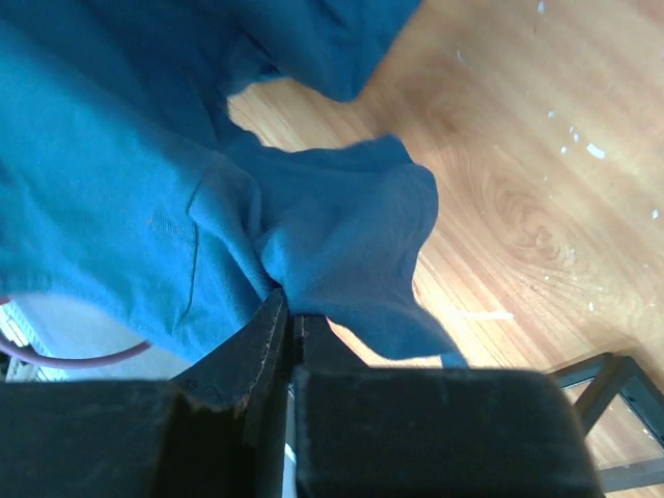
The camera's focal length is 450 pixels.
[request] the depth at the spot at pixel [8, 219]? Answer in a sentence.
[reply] It's 6.6 in away.
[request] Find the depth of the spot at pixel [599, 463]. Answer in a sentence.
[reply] The spot at pixel [599, 463] sits about 10.1 in away.
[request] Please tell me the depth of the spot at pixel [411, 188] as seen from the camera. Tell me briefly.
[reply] Close to 7.6 in.
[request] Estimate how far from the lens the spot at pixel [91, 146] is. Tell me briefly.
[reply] Maybe 5.8 in.
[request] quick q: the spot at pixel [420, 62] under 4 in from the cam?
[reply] no
